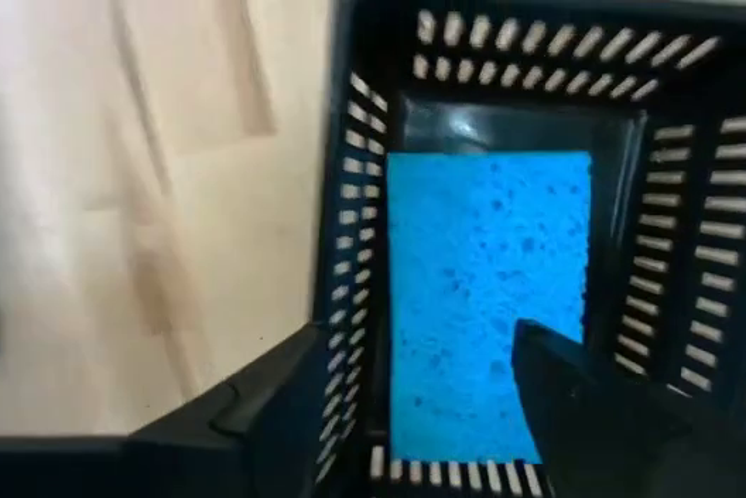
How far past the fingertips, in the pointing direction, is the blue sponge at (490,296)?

Roughly 3.9 centimetres.

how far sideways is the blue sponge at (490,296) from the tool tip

Right by 2.6 centimetres.

